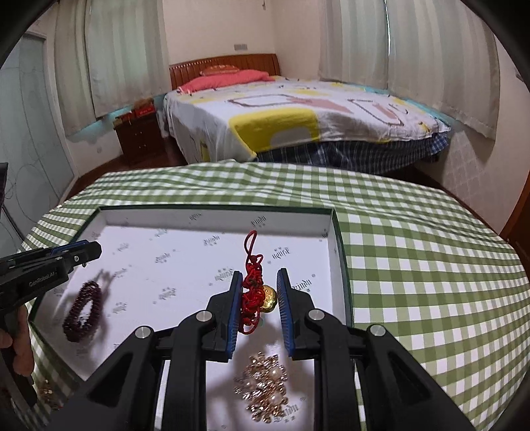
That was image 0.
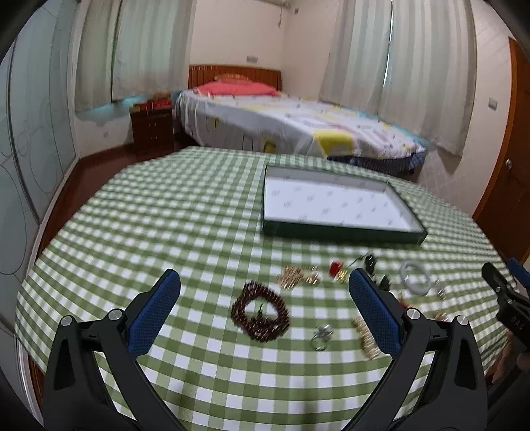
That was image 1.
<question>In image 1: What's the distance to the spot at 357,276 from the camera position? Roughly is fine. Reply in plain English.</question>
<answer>It's 10 cm away.</answer>
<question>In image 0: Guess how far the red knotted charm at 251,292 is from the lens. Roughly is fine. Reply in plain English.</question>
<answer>Maybe 12 cm.</answer>
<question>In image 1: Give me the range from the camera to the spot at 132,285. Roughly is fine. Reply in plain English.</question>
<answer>I'd estimate 21 cm.</answer>
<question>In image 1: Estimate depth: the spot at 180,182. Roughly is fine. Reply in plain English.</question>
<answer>43 cm.</answer>
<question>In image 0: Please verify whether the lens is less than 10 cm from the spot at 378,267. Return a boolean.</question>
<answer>false</answer>
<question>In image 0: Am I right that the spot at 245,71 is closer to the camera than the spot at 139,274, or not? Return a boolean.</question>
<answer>false</answer>
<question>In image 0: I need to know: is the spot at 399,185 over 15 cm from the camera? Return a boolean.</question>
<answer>true</answer>
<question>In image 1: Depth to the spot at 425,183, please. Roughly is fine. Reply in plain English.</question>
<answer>Roughly 142 cm from the viewpoint.</answer>
